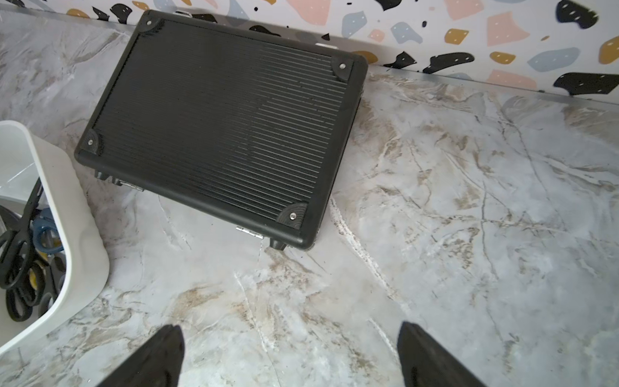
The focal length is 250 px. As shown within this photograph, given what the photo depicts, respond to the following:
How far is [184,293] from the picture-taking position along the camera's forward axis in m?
0.291

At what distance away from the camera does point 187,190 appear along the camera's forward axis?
0.255 meters

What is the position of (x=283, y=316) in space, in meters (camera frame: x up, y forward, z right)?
(-0.128, 0.279, -0.030)

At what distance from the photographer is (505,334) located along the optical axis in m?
0.265

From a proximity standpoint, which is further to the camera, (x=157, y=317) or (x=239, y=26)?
(x=239, y=26)

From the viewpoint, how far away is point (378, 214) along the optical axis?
29.8 cm

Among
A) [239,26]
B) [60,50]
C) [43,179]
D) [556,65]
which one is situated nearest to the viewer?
[43,179]

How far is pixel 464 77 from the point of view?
1.135 ft

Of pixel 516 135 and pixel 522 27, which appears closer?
pixel 522 27

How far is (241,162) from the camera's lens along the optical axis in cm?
25.7

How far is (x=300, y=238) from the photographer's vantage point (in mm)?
237

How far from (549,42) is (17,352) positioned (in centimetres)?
69.9

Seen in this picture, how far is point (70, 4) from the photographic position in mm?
394

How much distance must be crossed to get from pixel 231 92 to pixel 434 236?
27.1 cm

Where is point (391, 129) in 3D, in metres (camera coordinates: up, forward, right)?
(0.074, 0.320, 0.101)

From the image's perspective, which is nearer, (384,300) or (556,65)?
(384,300)

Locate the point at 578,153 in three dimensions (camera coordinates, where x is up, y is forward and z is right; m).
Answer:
(0.042, 0.299, 0.296)

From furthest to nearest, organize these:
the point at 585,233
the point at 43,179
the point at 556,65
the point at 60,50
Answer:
the point at 60,50 > the point at 556,65 > the point at 585,233 > the point at 43,179

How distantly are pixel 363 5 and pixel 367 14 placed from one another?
0.012 metres

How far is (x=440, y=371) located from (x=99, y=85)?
1.663 feet

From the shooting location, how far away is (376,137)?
31.9cm

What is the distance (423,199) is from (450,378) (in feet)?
0.819

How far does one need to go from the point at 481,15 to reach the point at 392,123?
0.126m
